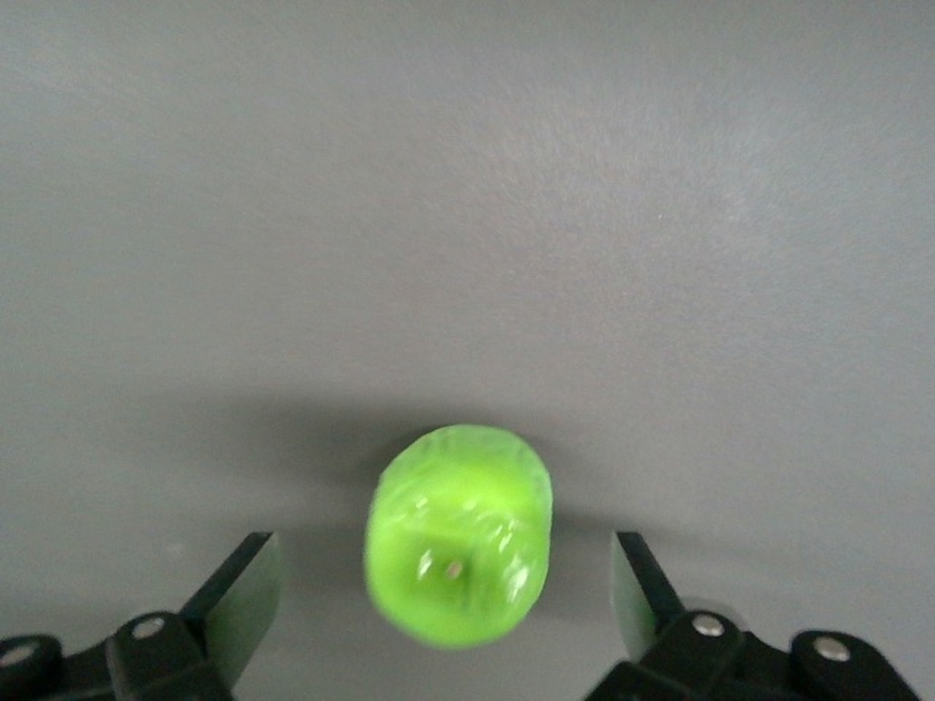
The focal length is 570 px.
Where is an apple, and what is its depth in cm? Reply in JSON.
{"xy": [460, 533], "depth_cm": 16.4}
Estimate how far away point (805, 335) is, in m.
0.224
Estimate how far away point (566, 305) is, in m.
0.229
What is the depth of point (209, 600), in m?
0.116
